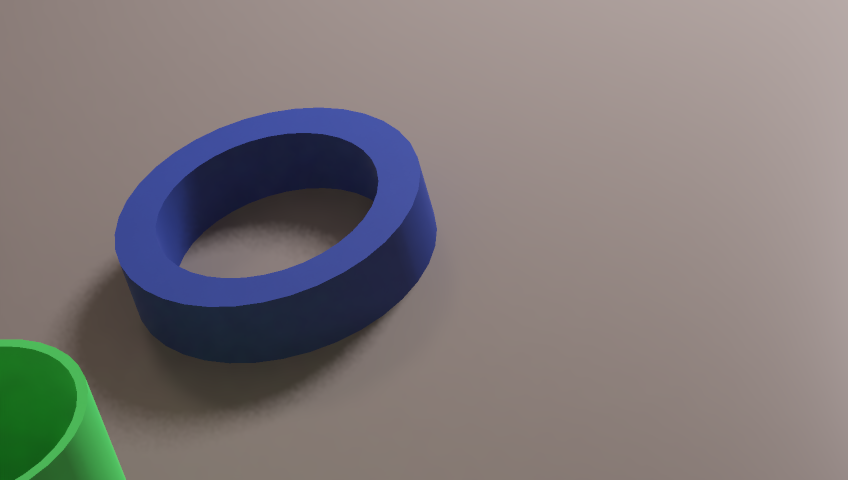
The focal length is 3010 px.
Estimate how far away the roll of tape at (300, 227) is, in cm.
98.1
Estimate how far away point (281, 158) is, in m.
1.03
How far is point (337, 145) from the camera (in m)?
1.02
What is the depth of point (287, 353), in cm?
96.4
